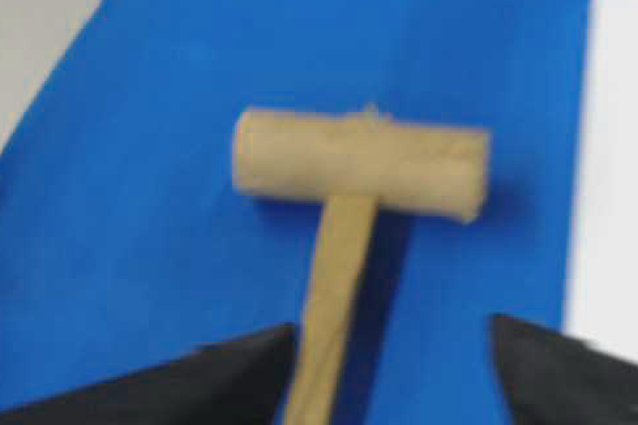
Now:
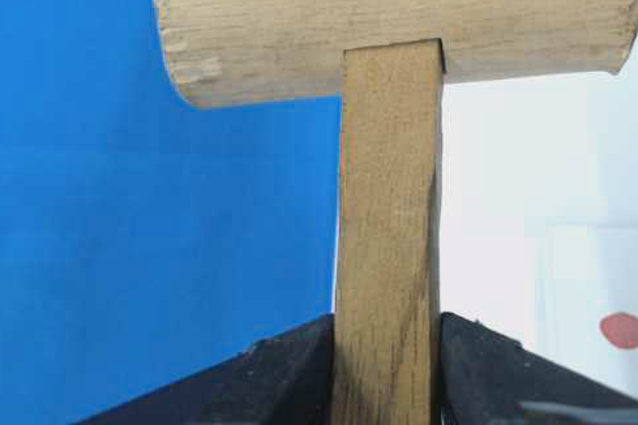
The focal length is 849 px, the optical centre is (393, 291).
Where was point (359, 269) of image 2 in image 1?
moved
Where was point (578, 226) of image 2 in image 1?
out of view
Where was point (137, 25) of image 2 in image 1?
out of view
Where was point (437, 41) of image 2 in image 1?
moved
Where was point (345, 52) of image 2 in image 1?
moved
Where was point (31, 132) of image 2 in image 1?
[340, 22]
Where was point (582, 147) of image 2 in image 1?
out of view
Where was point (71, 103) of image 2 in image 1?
[372, 3]
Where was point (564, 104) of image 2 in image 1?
out of view
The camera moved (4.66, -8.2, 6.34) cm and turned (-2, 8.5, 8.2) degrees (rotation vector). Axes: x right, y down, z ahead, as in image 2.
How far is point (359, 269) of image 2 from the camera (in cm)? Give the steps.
Same point in image 1: it moved, so can't triangulate
Depth ≈ 13.7 cm
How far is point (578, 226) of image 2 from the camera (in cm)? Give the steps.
Same point in image 1: out of view, so can't triangulate
Depth ≈ 35.6 cm
